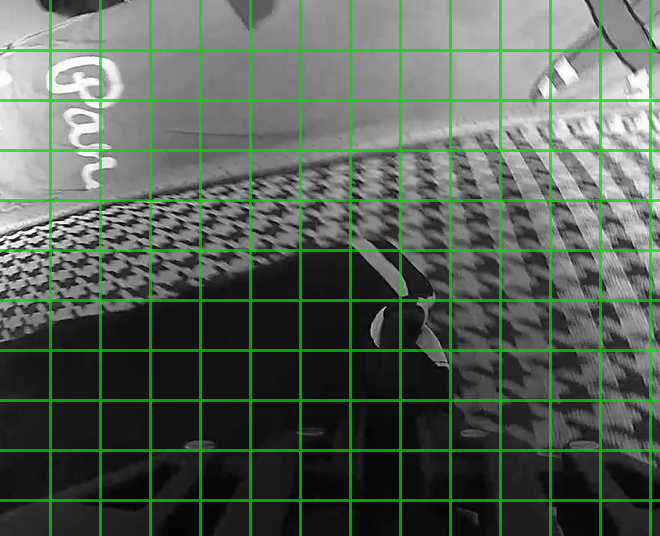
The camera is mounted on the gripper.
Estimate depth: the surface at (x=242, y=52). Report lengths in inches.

15.2 inches

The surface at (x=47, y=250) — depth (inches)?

14.5 inches

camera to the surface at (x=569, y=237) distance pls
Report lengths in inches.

9.6 inches

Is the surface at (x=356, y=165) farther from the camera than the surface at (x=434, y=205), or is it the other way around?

the surface at (x=356, y=165)

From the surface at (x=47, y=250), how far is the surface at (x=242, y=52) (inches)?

8.7 inches

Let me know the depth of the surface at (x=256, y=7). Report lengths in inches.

14.8 inches

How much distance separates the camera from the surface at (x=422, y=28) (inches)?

14.4 inches

